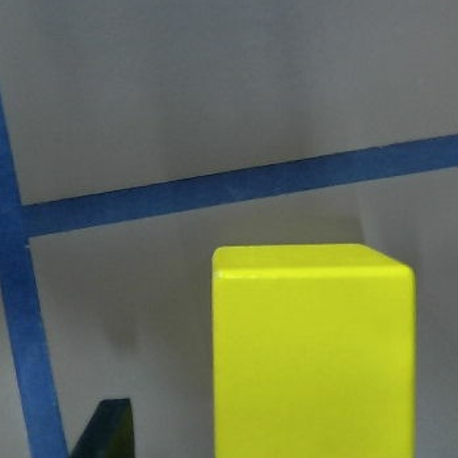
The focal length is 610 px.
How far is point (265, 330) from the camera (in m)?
0.143
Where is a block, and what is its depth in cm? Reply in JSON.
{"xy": [314, 356], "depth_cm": 14.4}
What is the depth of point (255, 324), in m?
0.143
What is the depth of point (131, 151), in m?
0.183
